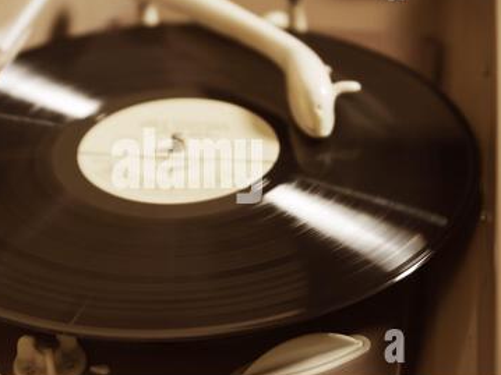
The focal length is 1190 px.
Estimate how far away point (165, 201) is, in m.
0.57
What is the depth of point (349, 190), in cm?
57.6
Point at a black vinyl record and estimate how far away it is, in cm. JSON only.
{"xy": [212, 243], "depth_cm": 54.3}
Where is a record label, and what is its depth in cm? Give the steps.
Position in the image: (177, 151)
Edges: (77, 156), (279, 145)
Size in the image = √((279 − 77)² + (156 − 145)²) = 202 px
Real size ≈ 10.4 cm
Depth = focal length × real size / size in the image = 1190 × 10.4 / 202 = 61.3 cm
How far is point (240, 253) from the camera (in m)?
0.54
